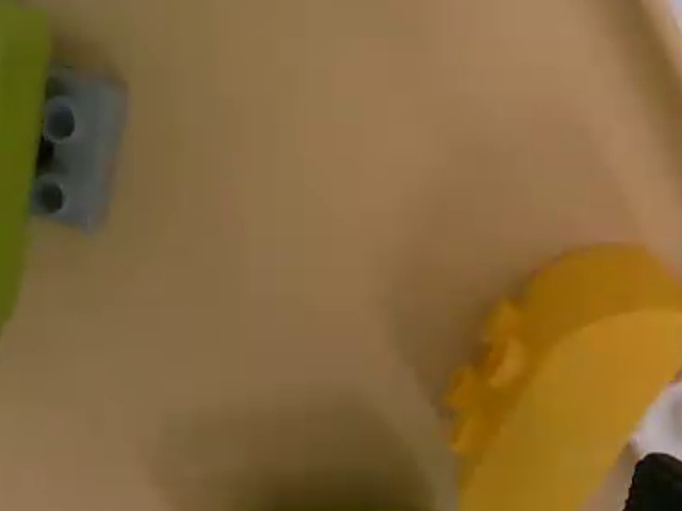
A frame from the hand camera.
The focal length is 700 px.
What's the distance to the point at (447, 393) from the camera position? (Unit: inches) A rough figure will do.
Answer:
6 inches, roughly.
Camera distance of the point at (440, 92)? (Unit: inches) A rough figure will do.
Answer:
Somewhere near 5 inches.
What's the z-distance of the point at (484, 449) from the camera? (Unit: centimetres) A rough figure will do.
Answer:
That's 13 centimetres.
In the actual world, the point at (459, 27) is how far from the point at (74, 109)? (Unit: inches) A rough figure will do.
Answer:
About 3 inches.
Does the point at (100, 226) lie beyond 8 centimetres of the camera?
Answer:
Yes.
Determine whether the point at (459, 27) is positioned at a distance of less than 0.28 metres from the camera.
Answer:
Yes.
